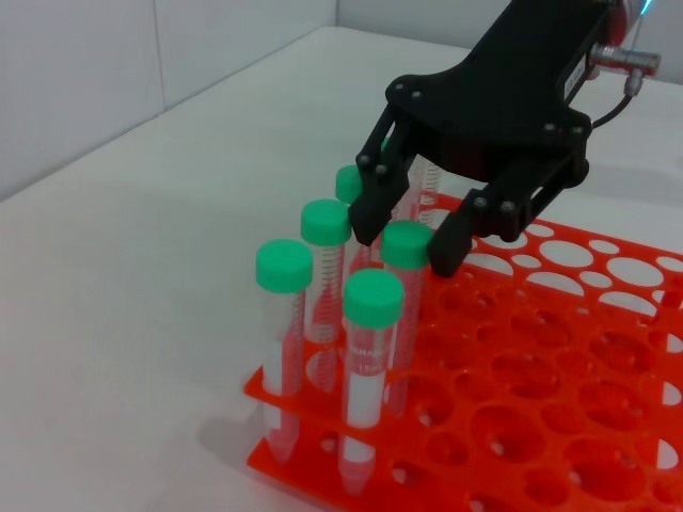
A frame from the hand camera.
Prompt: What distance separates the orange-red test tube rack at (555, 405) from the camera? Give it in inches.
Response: around 10.3 in

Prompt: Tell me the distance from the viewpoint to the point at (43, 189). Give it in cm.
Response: around 48.8 cm

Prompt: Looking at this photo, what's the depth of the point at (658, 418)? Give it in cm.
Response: around 26.5 cm

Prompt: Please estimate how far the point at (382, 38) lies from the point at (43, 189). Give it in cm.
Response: around 51.8 cm

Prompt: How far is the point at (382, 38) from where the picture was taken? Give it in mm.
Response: around 854 mm

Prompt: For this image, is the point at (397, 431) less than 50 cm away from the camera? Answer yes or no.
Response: yes

